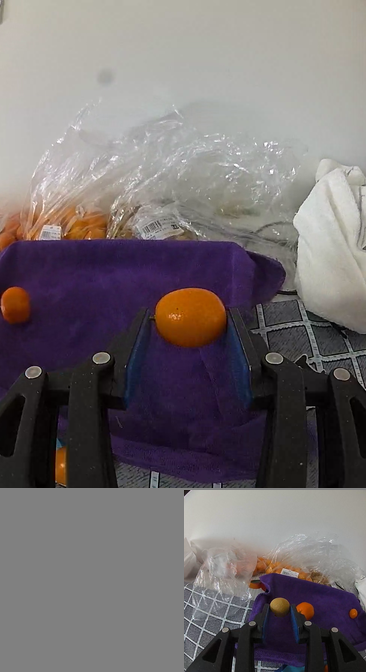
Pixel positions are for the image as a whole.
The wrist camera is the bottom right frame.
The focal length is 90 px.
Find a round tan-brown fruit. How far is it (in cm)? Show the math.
Position in the image: (279, 609)
Endpoints: (274, 598), (286, 614)
Apparent size = √((286 - 274)² + (614 - 598)²) = 20 px
Real size ≈ 2.6 cm
Depth = focal length × real size / apparent size = 90 × 2.6 / 20 = 11.7 cm
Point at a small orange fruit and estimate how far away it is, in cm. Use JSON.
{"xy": [353, 613], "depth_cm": 19.9}
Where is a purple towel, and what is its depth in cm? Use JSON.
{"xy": [322, 597], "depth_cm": 25.9}
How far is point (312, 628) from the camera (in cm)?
6.6
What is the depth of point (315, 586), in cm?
25.8
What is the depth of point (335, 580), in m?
0.291
